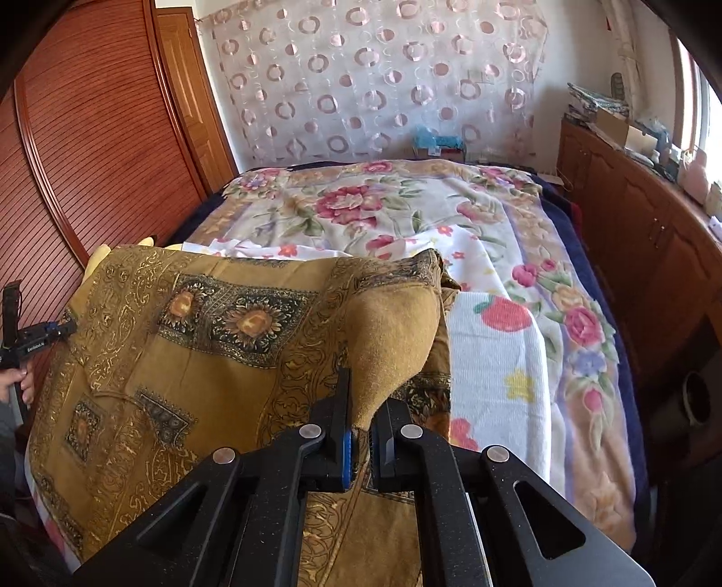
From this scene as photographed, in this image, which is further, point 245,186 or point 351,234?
point 245,186

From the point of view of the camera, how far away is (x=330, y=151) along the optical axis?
5.667ft

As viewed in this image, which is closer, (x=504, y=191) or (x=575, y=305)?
(x=575, y=305)

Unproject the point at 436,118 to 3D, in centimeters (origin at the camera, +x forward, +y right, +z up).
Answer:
(140.5, 49.0, 120.4)

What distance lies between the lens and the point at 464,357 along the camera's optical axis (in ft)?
0.631

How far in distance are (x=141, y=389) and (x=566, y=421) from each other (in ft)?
1.927

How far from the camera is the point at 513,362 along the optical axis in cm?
18.2

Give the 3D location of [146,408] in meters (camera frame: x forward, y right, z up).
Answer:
(0.165, -0.167, -0.077)

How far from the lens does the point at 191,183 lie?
3.358ft

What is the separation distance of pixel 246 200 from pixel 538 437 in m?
1.191

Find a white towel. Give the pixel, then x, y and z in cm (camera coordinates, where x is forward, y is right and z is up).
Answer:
(492,361), at (18.6, 9.8, -3.7)

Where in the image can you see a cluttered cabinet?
[632,217]

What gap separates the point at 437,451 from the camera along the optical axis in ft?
0.218

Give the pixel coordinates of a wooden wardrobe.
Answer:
(99, 136)

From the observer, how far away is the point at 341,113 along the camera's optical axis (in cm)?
149.8

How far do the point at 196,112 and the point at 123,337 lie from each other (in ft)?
6.763

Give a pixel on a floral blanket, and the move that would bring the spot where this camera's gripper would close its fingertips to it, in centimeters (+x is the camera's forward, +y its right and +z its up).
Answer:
[361,203], offset (76.1, 1.1, 39.3)

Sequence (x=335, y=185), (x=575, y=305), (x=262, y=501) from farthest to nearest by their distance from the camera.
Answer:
(x=335, y=185), (x=575, y=305), (x=262, y=501)

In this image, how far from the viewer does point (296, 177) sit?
1145 mm

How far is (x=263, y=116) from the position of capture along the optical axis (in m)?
1.583

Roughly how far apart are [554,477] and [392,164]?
3.972 feet
